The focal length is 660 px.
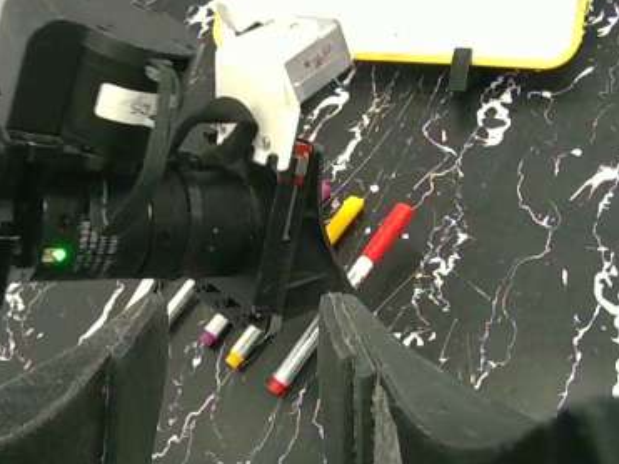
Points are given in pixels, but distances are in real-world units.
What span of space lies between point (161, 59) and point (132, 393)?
0.15m

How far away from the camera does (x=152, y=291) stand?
479mm

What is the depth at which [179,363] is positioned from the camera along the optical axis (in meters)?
0.44

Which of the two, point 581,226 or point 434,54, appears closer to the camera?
point 581,226

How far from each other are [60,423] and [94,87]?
0.585 feet

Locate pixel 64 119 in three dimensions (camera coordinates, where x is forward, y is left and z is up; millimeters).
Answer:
(234, 89, 41)

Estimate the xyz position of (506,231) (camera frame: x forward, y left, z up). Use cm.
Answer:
(42.4, -12.5, 0.1)

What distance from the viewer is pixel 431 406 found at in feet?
0.27

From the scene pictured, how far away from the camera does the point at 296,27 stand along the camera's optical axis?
30.2 centimetres

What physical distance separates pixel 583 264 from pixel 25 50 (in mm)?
325

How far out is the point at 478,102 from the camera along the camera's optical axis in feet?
1.61

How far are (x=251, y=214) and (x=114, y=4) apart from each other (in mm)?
116

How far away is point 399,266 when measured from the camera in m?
0.43

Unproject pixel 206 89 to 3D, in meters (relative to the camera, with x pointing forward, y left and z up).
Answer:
(0.587, 0.093, 0.128)

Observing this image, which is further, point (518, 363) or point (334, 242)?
point (334, 242)

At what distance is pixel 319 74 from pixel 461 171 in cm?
18.8

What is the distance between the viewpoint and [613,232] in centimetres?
40.2

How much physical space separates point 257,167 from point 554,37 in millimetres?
257

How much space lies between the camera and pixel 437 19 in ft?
1.60

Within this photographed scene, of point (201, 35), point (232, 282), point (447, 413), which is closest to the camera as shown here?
point (447, 413)

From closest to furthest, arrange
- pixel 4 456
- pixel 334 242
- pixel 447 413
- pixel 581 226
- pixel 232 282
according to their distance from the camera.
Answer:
pixel 4 456 → pixel 447 413 → pixel 232 282 → pixel 581 226 → pixel 334 242

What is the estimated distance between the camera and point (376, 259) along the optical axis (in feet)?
1.36

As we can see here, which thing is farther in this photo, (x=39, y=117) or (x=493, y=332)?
(x=493, y=332)
